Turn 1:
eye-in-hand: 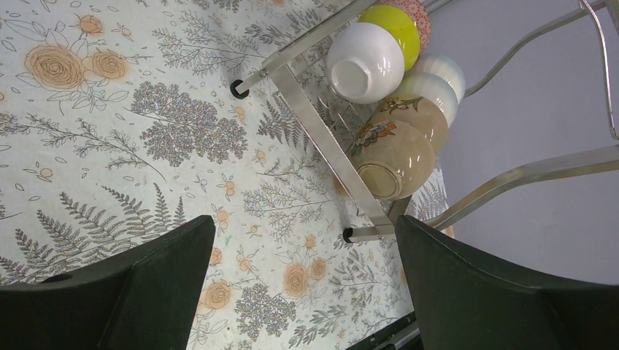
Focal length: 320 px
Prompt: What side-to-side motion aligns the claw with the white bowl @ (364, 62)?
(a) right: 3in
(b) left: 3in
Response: a

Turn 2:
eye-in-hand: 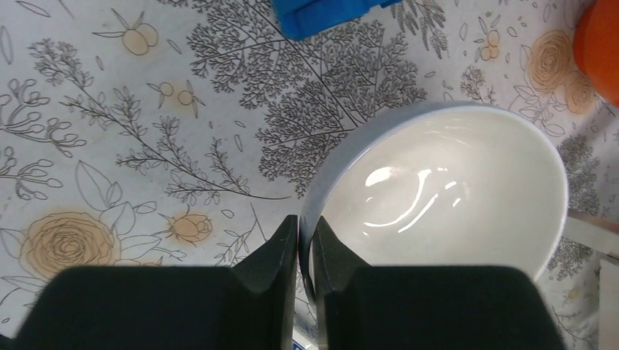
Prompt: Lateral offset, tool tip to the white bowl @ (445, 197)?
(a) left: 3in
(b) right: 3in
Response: b

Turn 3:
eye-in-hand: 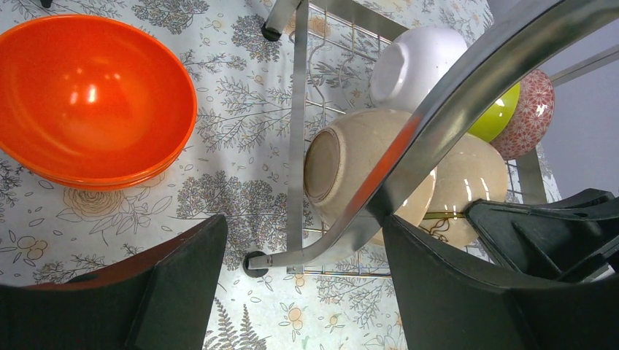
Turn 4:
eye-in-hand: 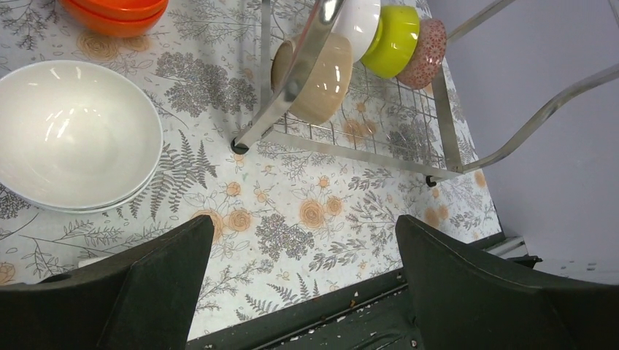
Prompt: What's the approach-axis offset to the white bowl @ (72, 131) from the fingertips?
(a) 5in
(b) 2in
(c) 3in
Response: a

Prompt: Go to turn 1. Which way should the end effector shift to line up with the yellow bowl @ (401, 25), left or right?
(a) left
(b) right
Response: b

